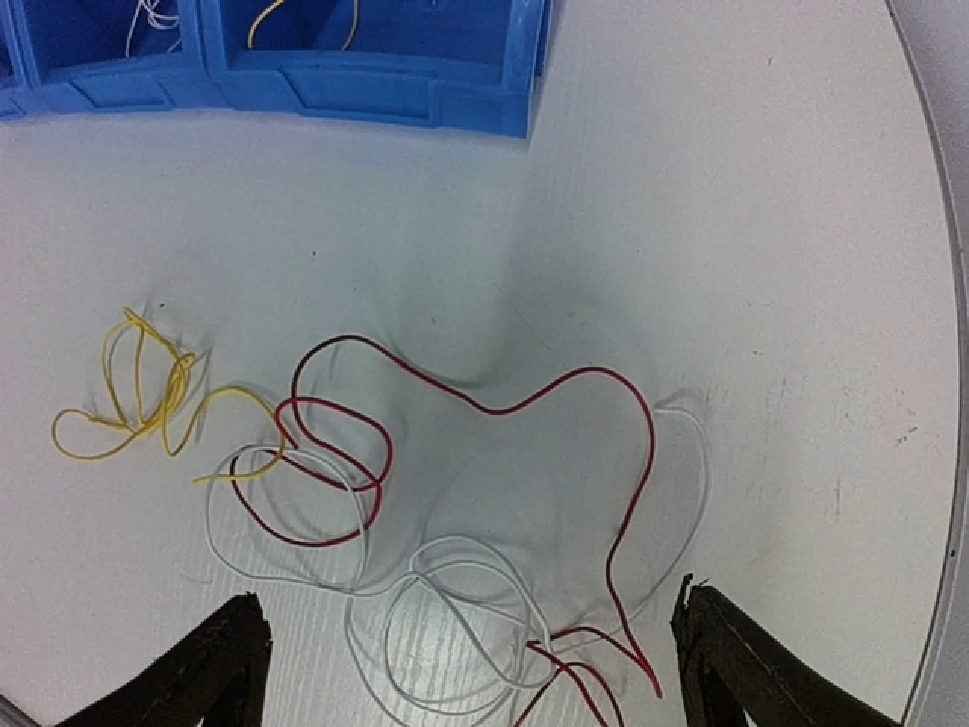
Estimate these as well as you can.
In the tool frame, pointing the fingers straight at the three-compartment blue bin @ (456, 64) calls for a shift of 0.2 inches to the left and 4.5 inches up.
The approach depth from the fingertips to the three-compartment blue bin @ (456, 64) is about 6.4 inches.
